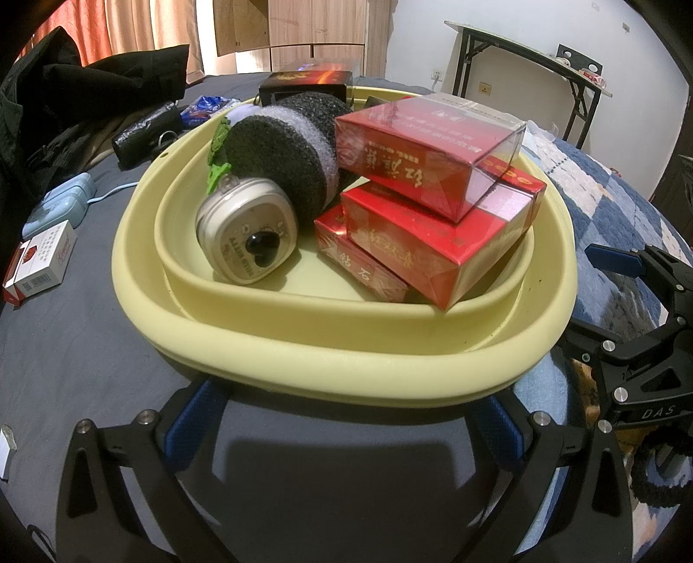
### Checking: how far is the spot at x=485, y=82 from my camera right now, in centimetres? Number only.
125.5

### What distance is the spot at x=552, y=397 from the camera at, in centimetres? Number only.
10.1

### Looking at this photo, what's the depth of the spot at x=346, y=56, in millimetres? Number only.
1271

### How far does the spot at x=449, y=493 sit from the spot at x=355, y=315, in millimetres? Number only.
88

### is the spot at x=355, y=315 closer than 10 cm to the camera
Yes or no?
yes

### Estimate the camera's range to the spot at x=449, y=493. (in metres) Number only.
0.081

